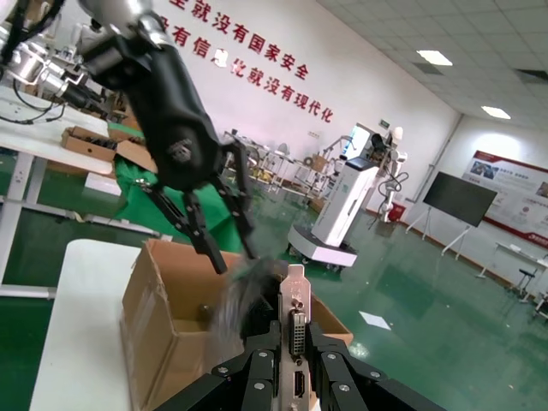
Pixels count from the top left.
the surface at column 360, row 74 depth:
6.7 m.
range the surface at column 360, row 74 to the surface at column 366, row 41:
0.6 m.
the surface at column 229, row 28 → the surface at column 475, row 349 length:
5.8 m.
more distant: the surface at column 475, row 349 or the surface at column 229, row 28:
The surface at column 229, row 28.
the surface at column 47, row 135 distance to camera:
1.4 m.
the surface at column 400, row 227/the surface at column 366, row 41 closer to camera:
The surface at column 366, row 41.
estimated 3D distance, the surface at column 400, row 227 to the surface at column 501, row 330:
3.8 m.
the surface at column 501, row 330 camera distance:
3.8 m.
